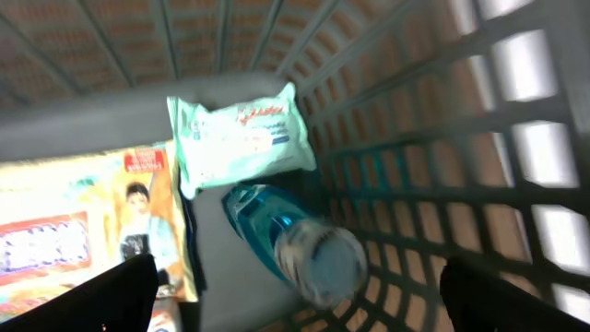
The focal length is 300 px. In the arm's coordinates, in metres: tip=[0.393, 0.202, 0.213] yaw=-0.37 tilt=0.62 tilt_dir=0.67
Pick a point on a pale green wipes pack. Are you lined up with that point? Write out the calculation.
Pale green wipes pack: pixel (241, 142)
Spot straight below the gripper: (224, 217)
Gap right in the image ≈ 0.008 m
Gap up in the image ≈ 0.064 m
Image right, in the arm's axes = (cos(yaw), sin(yaw)) = (cos(-0.37), sin(-0.37)) = (0.932, -0.362)
Image up, in the arm's axes = (-sin(yaw), cos(yaw)) = (0.362, 0.932)
Move = gap right × image right + gap up × image up = 0.008 × (0.932, -0.362) + 0.064 × (0.362, 0.932) = (0.031, 0.057) m
New position = tip + move = (0.393, 0.202) + (0.031, 0.057) = (0.424, 0.259) m
Distance to move = √(0.031² + 0.057²) = 0.065 m
Lined up (within 0.02 m)? 0.065 ≥ 0.02, so no
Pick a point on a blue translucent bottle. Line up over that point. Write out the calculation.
Blue translucent bottle: pixel (316, 267)
Spot straight below the gripper: (224, 217)
Gap right in the image ≈ 0.017 m
Gap up in the image ≈ -0.005 m
Image right, in the arm's axes = (cos(yaw), sin(yaw)) = (cos(-0.37), sin(-0.37)) = (0.932, -0.362)
Image up, in the arm's axes = (-sin(yaw), cos(yaw)) = (0.362, 0.932)
Move = gap right × image right + gap up × image up = 0.017 × (0.932, -0.362) + (-0.005) × (0.362, 0.932) = (0.014, -0.011) m
New position = tip + move = (0.393, 0.202) + (0.014, -0.011) = (0.407, 0.191) m
Distance to move = √(0.014² + (-0.011)²) = 0.018 m
Lined up before the move (within 0.02 m)? 0.018 < 0.02, so yes
